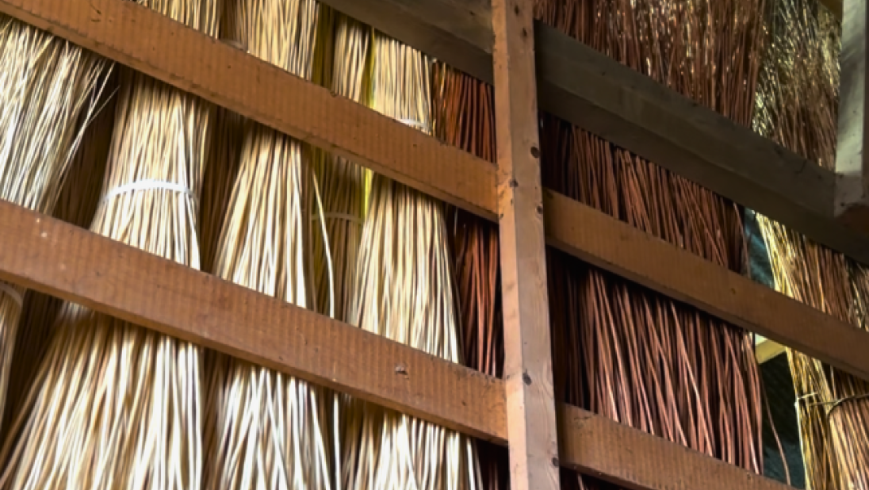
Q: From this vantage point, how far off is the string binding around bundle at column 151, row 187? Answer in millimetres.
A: About 3670mm from the camera.
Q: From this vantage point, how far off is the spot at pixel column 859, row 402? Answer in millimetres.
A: About 4782mm from the camera.
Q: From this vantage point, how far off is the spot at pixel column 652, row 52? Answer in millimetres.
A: About 4976mm from the camera.
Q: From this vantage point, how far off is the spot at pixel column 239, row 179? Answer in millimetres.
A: About 3901mm from the camera.
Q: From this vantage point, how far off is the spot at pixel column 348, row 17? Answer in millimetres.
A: About 4393mm from the camera.
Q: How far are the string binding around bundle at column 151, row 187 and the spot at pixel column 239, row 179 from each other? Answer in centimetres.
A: ~29.8cm
